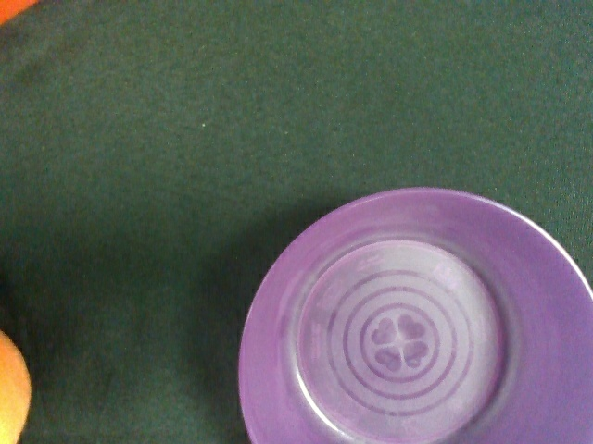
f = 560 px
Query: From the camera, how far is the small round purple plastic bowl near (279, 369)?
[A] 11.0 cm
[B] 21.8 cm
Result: B
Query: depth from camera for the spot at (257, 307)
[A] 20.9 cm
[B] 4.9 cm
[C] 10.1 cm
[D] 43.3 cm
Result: A
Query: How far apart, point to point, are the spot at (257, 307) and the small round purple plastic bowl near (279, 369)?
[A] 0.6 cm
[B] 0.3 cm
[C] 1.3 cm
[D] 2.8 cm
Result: D
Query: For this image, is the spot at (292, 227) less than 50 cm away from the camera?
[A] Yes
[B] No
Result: A
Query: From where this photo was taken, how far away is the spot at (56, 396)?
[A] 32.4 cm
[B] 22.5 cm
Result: B
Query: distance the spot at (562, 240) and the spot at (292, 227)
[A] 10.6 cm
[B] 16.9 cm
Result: A
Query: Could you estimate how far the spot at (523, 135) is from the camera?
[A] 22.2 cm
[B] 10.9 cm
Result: A
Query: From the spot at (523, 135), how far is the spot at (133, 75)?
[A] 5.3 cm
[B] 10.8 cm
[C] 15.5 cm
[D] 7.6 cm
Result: C
